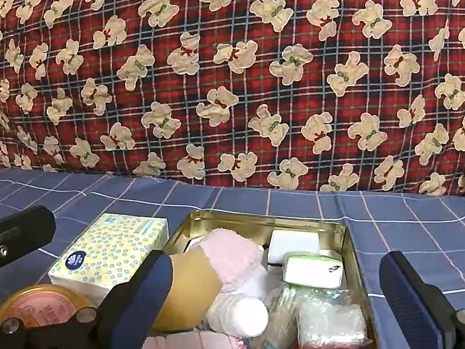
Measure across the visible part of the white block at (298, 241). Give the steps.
Physical size ≈ 6.4 cm
Endpoints: (267, 249), (319, 236)
Size in pixels = √((319 − 267)² + (249 − 236)²) = 54 px
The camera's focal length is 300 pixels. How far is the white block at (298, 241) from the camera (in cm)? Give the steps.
Distance = focal length × physical size ÷ size in pixels = 300 × 6.4 ÷ 54 = 35.6 cm
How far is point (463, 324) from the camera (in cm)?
6.5
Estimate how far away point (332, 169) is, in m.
0.567
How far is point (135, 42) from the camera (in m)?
0.448
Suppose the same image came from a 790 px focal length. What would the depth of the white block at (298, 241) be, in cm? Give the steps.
Distance = focal length × physical size ÷ size in pixels = 790 × 6.4 ÷ 54 = 93.6 cm
